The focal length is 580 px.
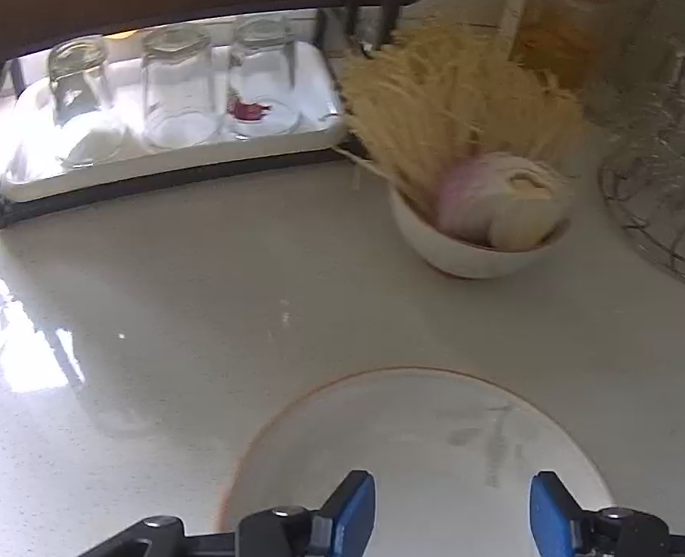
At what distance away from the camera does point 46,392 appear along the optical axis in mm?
309

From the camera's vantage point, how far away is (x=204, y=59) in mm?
411

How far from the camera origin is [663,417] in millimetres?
336

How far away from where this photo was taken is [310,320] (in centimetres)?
35.8

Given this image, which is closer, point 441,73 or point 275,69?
point 441,73

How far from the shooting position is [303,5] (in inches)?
16.35

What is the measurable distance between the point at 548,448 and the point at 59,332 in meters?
0.291

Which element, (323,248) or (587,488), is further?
(323,248)

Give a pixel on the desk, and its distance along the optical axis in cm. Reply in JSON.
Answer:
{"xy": [143, 328], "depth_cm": 34.2}

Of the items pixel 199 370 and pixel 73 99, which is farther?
pixel 73 99

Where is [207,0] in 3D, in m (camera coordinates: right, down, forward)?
(-0.106, -0.204, 0.390)

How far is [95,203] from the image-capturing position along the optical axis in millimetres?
404

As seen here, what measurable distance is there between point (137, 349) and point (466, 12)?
43.1cm

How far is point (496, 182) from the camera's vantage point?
306 mm

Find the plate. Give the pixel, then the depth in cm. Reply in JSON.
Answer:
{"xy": [424, 438], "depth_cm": 29.7}

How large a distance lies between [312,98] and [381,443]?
0.287m

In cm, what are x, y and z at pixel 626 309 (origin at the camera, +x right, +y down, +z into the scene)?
(20.5, 1.9, 39.2)

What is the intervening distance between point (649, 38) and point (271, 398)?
1.569 ft

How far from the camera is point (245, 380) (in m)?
0.328
